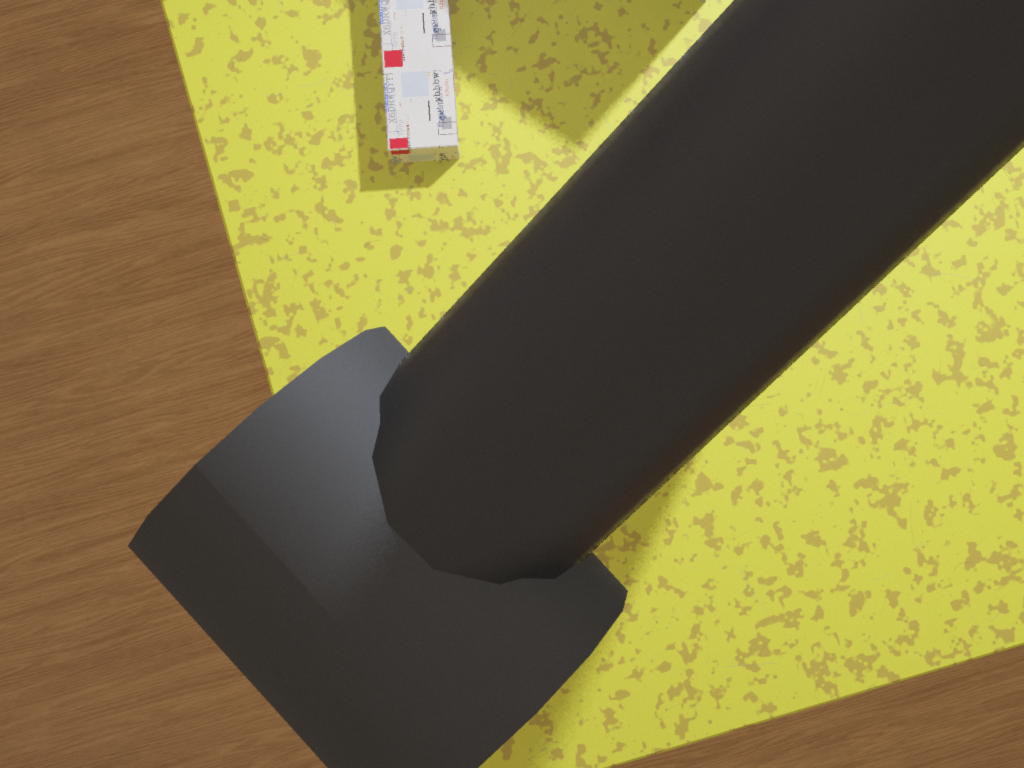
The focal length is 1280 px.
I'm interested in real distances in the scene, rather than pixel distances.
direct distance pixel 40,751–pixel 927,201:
178.5 centimeters
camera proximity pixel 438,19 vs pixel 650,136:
pixel 650,136
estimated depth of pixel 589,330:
26.2 centimeters
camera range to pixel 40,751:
178.1 centimeters
